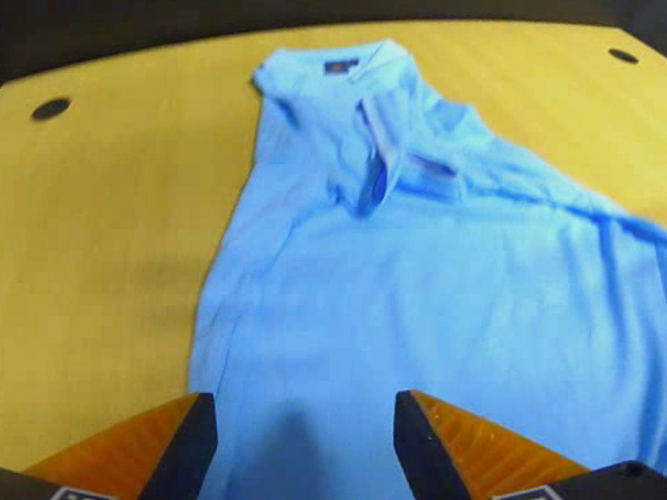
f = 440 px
Looking at the spot at pixel [532, 52] and the spot at pixel [359, 332], the one further back is the spot at pixel [532, 52].
Looking at the spot at pixel [189, 109] and the spot at pixel [186, 236], the one further back is the spot at pixel [189, 109].
Looking at the spot at pixel [370, 87] and the spot at pixel [439, 374], the one further back is the spot at pixel [370, 87].
